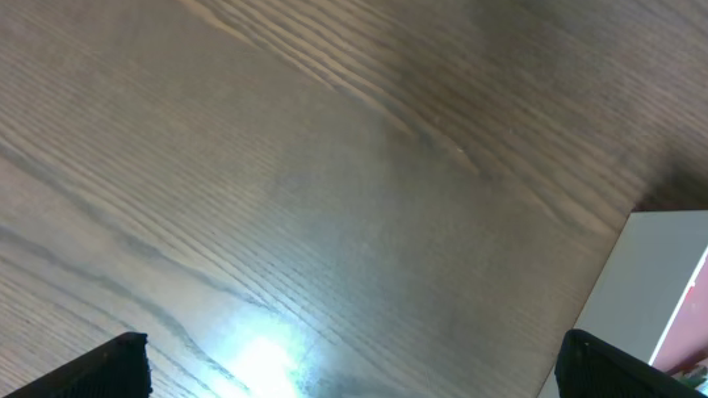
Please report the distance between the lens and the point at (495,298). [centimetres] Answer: approximately 34.5 cm
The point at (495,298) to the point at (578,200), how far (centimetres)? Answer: approximately 10.5 cm
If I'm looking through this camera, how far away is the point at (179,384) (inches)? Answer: approximately 13.5 in
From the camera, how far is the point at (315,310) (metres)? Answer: approximately 0.346 m
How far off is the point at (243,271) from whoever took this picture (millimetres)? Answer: approximately 348 mm
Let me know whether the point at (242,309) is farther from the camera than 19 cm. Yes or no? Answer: yes
